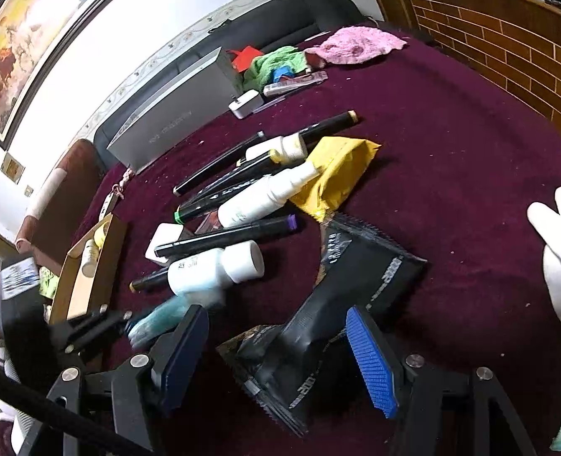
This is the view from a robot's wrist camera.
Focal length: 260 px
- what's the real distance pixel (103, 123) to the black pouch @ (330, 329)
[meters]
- 1.908 m
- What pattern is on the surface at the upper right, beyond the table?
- A brick-like pattern with pale lines
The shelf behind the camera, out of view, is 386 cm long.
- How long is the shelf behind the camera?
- The shelf is 386 cm long.
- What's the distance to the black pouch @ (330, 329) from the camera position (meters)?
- 0.124 m
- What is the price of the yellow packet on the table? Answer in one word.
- Unknown
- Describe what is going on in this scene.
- A table with a dark maroon cover holds a loose pile of black pen-like items, white cylindrical containers and a yellow packet, with a black packet lying nearby. Crumpled pink and green cloths and a long grey box sit toward the far side. Black gripper parts reach in from the bottom of the view.
